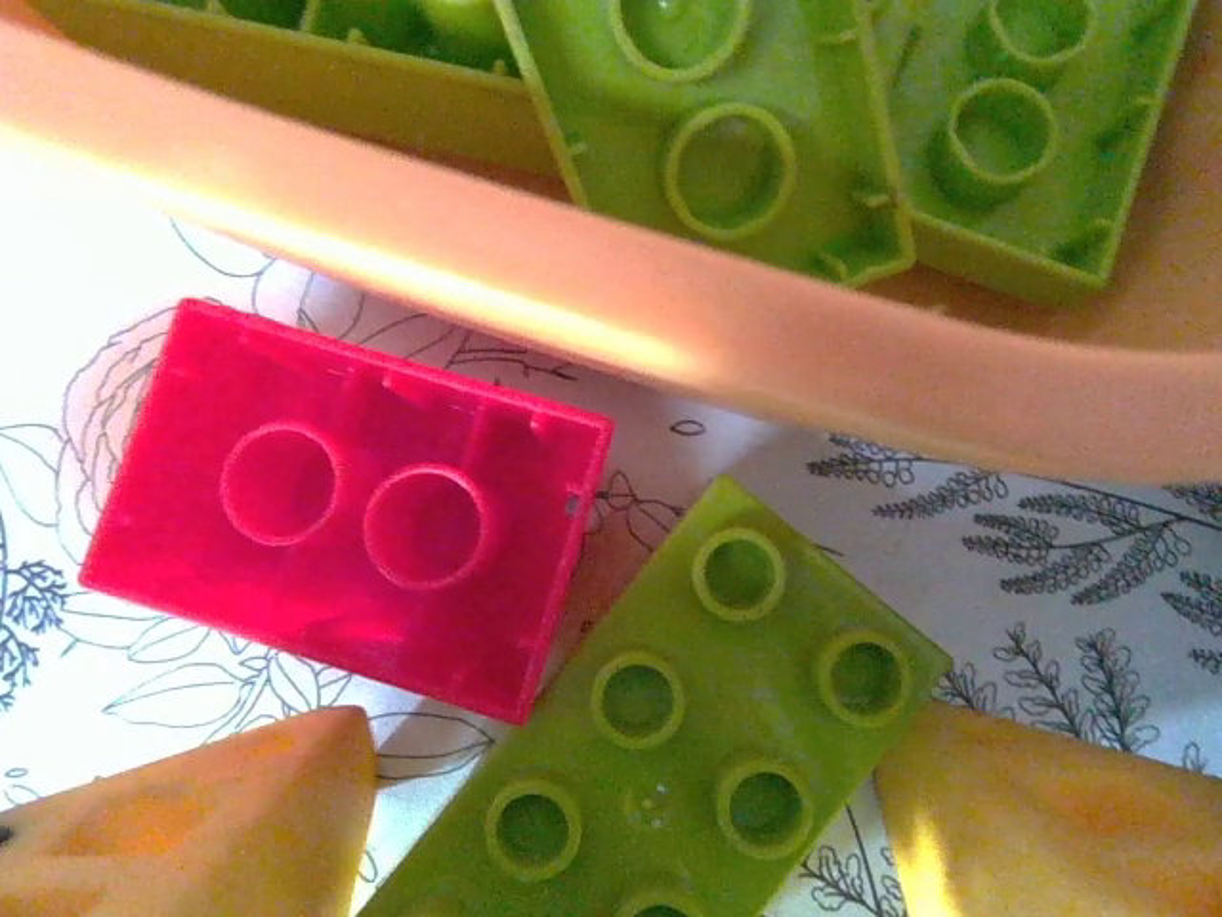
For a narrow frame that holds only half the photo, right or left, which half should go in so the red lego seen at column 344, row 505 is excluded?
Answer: right
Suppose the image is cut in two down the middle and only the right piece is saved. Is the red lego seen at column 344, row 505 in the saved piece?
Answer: no
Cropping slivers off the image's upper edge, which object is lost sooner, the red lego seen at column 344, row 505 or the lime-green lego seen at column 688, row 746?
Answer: the red lego
